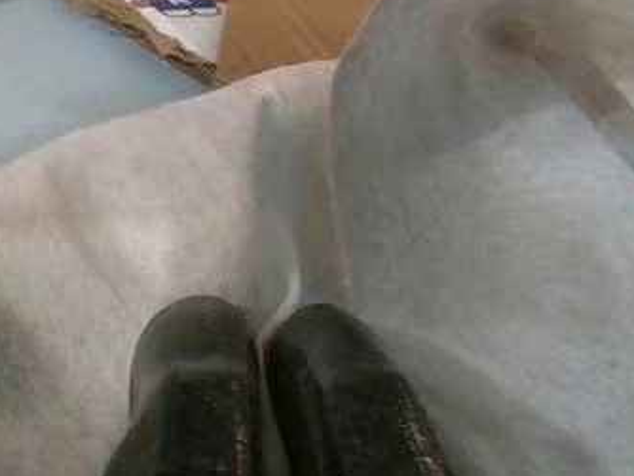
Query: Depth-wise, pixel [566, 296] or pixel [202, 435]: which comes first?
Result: pixel [202, 435]
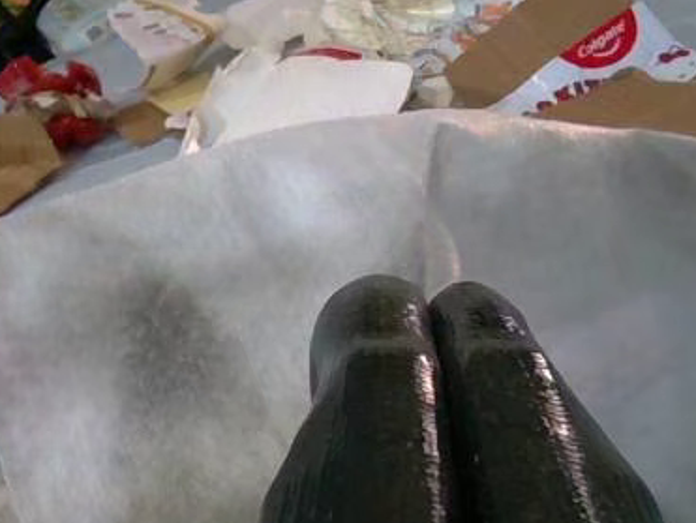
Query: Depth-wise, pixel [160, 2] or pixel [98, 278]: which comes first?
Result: pixel [98, 278]
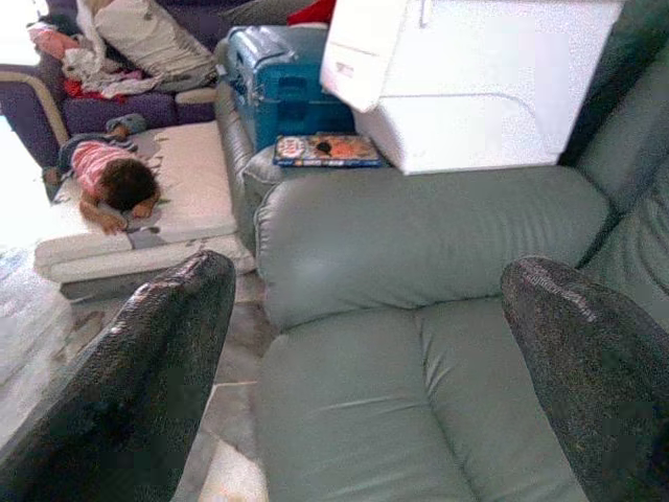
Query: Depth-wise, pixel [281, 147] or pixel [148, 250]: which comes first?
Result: pixel [281, 147]
